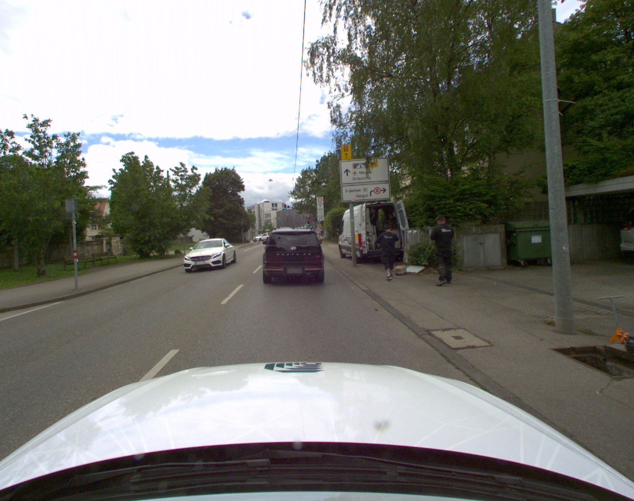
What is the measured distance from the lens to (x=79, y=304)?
8.56 meters

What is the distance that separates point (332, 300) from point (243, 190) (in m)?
46.6

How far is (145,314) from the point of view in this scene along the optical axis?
675 cm

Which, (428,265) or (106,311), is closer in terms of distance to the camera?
(106,311)

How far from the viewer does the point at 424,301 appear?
7.36m

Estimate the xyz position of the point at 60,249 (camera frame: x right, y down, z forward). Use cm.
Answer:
(-1862, -7, 2386)

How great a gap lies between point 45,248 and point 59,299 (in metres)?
6.25

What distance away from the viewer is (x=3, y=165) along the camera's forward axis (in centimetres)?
1235

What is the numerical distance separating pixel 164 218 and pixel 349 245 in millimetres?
13855

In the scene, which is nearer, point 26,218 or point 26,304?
point 26,304

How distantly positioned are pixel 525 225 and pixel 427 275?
11.5ft

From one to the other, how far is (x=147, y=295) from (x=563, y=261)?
9.23m

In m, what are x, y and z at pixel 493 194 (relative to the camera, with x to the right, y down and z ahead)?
(5.54, -1.78, 11.49)

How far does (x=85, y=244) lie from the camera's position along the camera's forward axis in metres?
27.3

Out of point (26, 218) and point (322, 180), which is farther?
point (322, 180)

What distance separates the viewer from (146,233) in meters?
23.2

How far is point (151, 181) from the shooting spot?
23522mm

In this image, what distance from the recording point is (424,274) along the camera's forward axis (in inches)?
442

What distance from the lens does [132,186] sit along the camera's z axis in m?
21.6

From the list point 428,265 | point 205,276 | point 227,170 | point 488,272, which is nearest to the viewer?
point 488,272

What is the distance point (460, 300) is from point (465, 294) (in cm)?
64

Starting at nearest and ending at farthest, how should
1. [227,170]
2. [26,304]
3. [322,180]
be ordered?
[26,304] < [227,170] < [322,180]

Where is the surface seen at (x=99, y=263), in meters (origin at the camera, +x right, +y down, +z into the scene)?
(-14.03, 0.82, 21.49)
